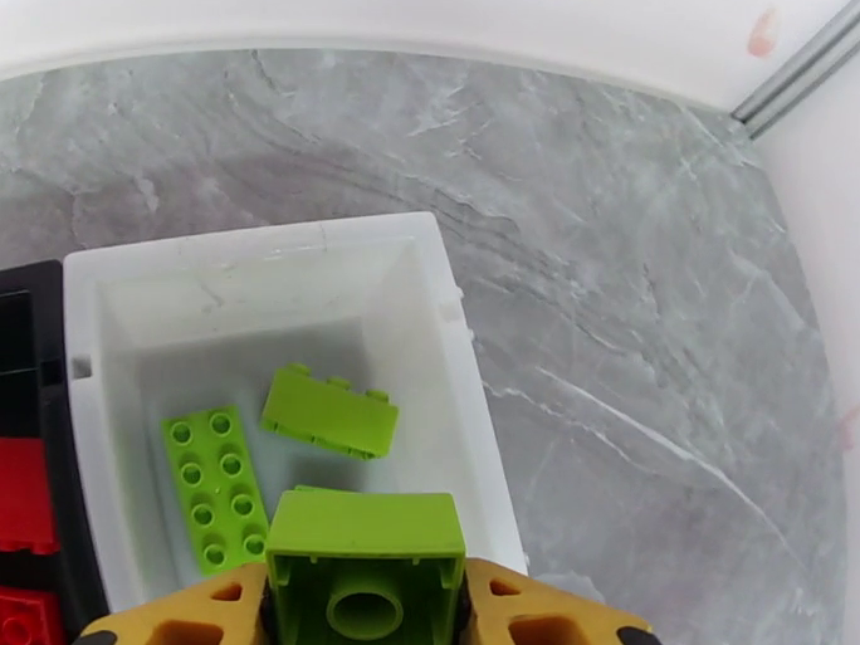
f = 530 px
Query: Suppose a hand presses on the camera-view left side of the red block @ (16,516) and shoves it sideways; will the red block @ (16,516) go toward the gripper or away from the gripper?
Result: toward the gripper
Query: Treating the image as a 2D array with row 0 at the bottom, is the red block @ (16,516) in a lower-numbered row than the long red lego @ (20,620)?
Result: no
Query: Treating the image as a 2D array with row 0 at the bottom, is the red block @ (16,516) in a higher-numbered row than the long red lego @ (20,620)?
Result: yes
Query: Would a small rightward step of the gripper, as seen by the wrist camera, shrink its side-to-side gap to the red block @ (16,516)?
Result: no
